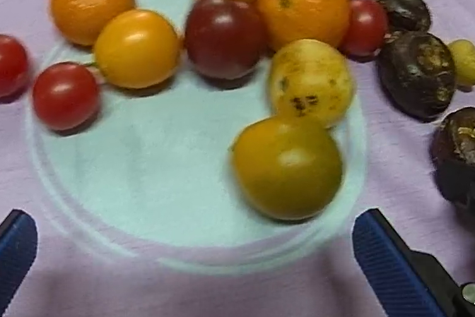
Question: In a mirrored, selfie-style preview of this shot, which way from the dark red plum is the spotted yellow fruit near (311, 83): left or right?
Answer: left

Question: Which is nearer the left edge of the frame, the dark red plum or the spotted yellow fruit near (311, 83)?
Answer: the dark red plum

